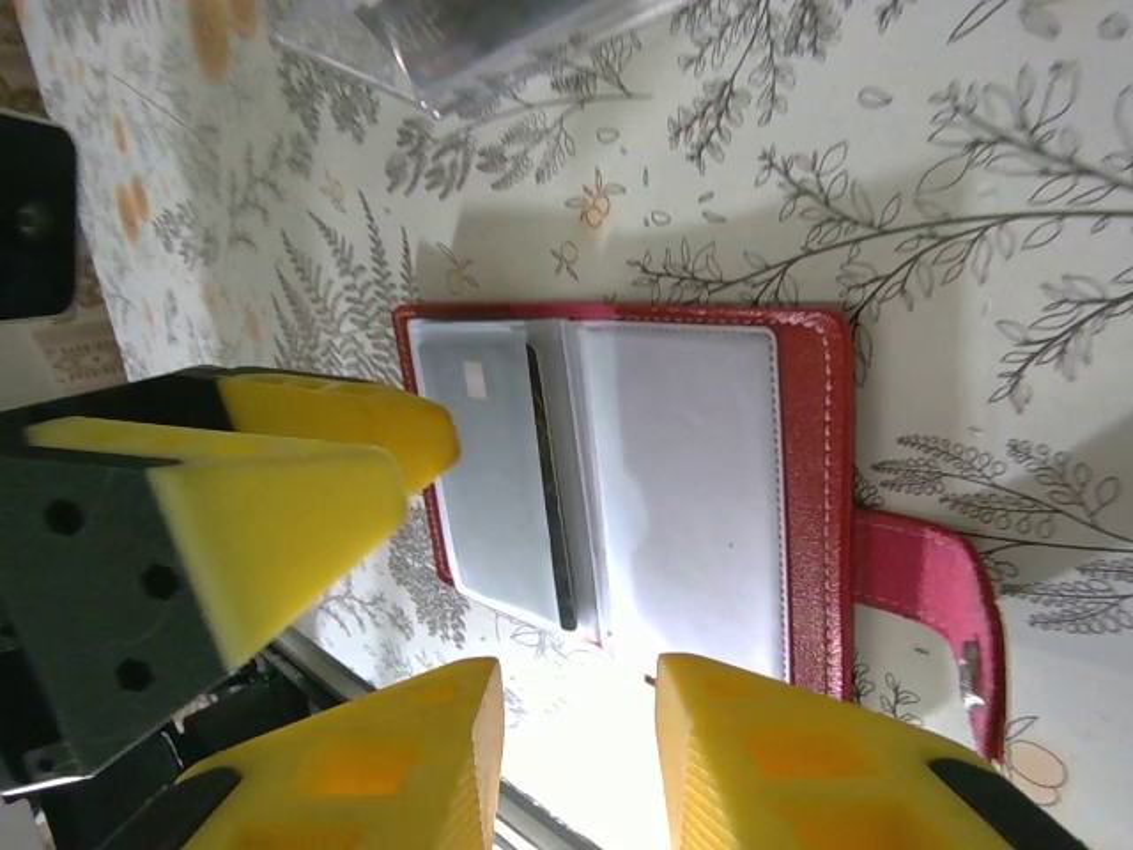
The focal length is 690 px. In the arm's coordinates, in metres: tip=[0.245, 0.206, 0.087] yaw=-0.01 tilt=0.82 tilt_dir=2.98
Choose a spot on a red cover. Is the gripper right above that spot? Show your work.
Red cover: at (816, 367)
Spot straight below the gripper: (820, 526)
Offset right in the image ≈ -0.004 m
Offset up in the image ≈ 0.031 m
Image right, in the arm's axes = (cos(yaw), sin(yaw)) = (cos(-0.01), sin(-0.01)) = (1.000, -0.010)
Image up, in the arm's axes = (-sin(yaw), cos(yaw)) = (0.010, 1.000)
Move = offset right × image right + offset up × image up = -0.004 × (1.000, -0.010) + 0.031 × (0.010, 1.000) = (-0.004, 0.031) m
New position = tip + move = (0.245, 0.206) + (-0.004, 0.031) = (0.241, 0.237) m
Length of the move = √((-0.004)² + 0.031²) = 0.031 m
Lined up (within 0.02 m)? 0.031 ≥ 0.02, so no
